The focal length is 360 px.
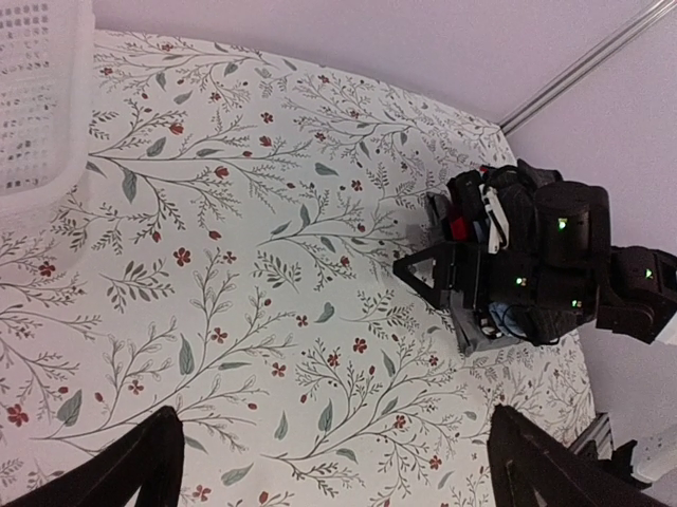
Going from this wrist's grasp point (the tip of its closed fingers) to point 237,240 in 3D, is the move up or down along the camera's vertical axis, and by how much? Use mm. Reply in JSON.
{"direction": "up", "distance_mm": 60}

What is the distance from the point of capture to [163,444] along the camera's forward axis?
8.0cm

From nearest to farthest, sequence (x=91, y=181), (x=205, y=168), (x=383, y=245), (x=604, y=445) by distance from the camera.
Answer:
(x=91, y=181)
(x=205, y=168)
(x=383, y=245)
(x=604, y=445)

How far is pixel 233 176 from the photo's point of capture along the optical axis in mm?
368

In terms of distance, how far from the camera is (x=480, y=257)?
1.075 ft

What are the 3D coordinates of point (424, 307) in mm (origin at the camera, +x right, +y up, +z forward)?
(110, -73, 430)

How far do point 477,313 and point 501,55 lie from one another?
50.8 cm

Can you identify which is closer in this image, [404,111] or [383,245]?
[383,245]

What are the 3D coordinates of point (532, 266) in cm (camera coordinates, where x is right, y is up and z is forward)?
(18.8, -1.7, 30.8)

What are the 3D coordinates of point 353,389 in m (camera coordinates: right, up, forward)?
(0.019, -0.140, 0.342)

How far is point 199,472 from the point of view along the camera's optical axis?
9.56 inches

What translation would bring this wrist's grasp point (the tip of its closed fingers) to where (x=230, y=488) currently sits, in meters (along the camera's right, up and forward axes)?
(-0.088, -0.150, 0.155)

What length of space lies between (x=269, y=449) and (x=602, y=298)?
31.7cm

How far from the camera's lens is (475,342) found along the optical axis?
0.433m

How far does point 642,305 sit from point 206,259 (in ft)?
1.283

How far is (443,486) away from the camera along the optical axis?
13.48 inches

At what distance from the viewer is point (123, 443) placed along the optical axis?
68 millimetres

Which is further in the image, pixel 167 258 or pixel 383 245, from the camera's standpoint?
pixel 383 245

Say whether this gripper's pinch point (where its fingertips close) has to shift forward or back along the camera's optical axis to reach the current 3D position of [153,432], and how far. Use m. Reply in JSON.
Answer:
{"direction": "back", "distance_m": 0.017}

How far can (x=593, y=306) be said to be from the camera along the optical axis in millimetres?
271

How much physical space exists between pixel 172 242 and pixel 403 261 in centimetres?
23.3

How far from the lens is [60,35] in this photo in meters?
0.254

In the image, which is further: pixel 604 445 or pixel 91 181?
pixel 604 445

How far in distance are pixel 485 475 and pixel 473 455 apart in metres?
0.040

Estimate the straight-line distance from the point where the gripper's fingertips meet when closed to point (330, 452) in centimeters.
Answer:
25.2

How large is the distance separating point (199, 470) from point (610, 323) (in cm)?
37.0

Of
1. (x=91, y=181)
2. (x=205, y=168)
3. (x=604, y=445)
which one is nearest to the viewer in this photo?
(x=91, y=181)
